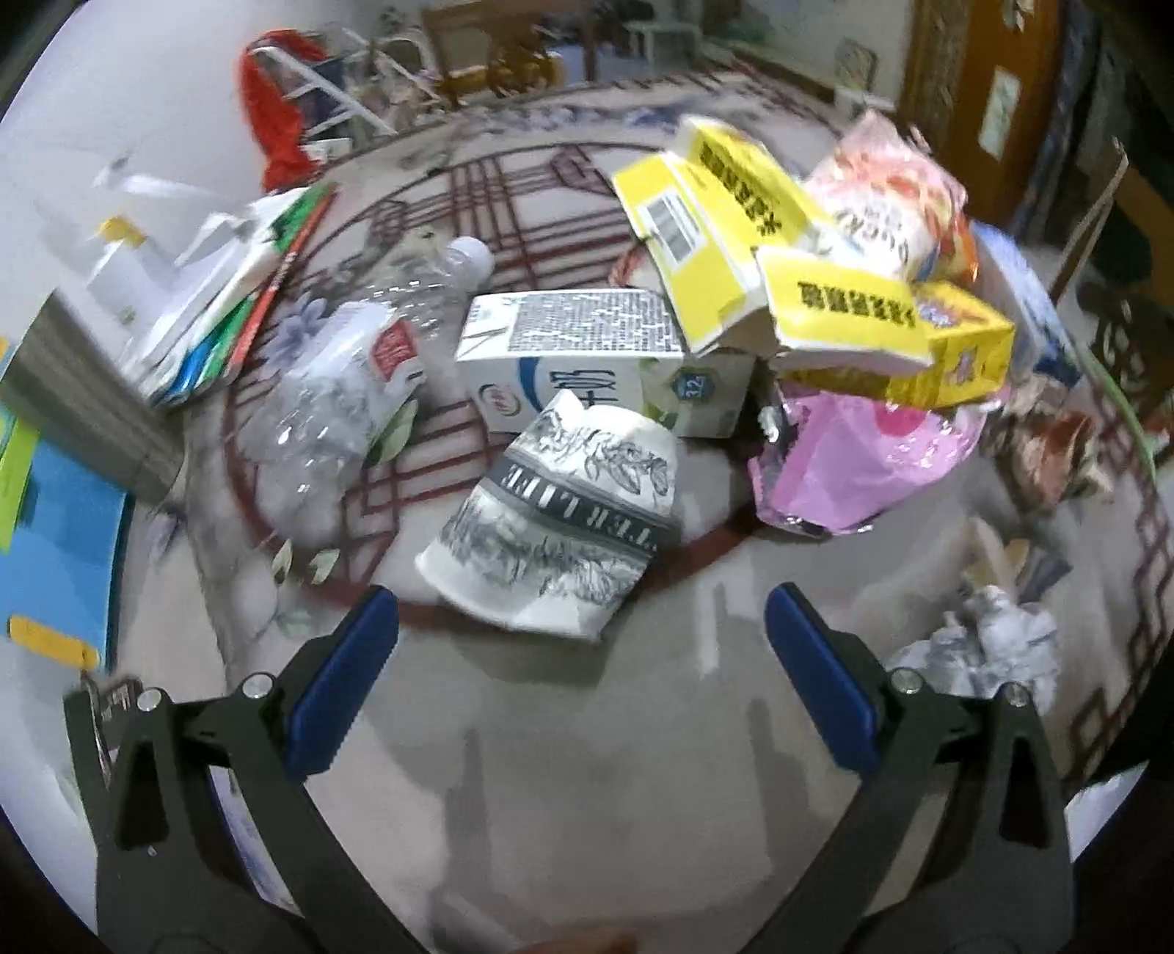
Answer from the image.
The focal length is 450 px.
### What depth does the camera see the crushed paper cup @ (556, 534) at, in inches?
The crushed paper cup @ (556, 534) lies at roughly 5.6 inches from the camera.

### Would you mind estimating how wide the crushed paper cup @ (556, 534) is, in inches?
To grasp the crushed paper cup @ (556, 534), the gripper must open about 3.2 inches.

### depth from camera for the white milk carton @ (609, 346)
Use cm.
The white milk carton @ (609, 346) sits 15.6 centimeters from the camera.

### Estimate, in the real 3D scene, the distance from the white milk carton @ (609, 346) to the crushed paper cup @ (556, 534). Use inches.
A string stretched from the white milk carton @ (609, 346) to the crushed paper cup @ (556, 534) would measure 2.7 inches.

